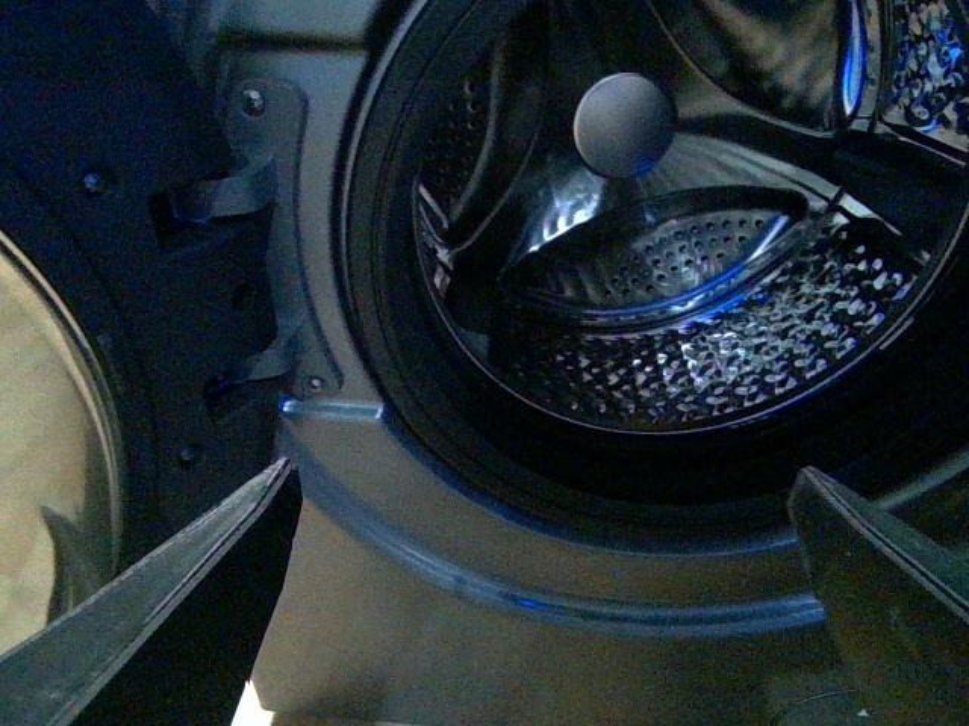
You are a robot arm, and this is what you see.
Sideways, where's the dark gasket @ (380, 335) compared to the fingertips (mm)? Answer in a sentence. In the left-right direction, the dark gasket @ (380, 335) is displaced from the claw by 65 millimeters left.
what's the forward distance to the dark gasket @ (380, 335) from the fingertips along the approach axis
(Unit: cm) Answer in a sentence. The approach-axis offset between the TCP and the dark gasket @ (380, 335) is 21 centimeters.
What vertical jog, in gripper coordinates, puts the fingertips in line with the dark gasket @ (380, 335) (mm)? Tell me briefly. Shift 78 millimeters down.
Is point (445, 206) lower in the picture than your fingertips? No.
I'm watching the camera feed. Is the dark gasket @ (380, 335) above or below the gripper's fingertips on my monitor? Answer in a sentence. The dark gasket @ (380, 335) appears above the gripper's fingertips in the 2D image.
